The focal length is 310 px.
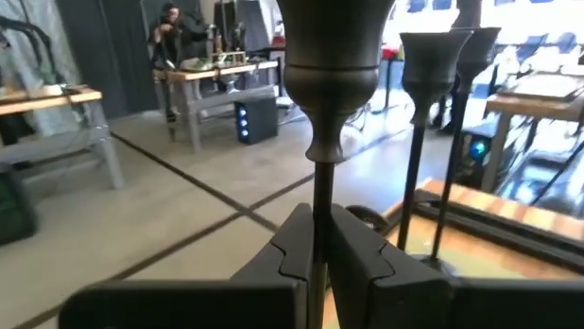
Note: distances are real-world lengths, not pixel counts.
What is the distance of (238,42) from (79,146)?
2204 mm

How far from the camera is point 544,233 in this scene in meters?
0.570

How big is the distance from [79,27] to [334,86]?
518.0 cm

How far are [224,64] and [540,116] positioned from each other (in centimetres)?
304.4

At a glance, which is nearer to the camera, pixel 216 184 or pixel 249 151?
pixel 216 184

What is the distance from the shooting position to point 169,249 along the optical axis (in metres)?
2.021

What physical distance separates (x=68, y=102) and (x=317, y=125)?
288.4 centimetres

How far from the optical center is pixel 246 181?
2.944 meters

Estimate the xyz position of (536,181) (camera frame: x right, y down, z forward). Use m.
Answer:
(1.876, 0.135, 2.323)

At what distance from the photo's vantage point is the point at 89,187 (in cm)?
291.4

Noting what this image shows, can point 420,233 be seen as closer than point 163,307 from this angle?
No

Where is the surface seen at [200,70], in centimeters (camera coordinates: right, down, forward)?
(-99.5, -102.5, 334.0)

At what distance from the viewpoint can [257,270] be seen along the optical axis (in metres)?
0.062

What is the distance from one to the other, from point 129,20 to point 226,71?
2138mm

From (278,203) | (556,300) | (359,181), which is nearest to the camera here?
(556,300)

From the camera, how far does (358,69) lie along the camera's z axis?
79mm

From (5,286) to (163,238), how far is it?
2.863 ft

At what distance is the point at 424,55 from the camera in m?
0.158

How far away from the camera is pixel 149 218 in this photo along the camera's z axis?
2.383 meters

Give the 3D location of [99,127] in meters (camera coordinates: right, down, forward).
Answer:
(-1.694, -0.328, 2.679)

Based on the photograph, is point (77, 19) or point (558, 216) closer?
point (558, 216)

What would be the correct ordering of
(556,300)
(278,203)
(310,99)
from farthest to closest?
(278,203)
(310,99)
(556,300)

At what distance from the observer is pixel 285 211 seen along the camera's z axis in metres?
2.419
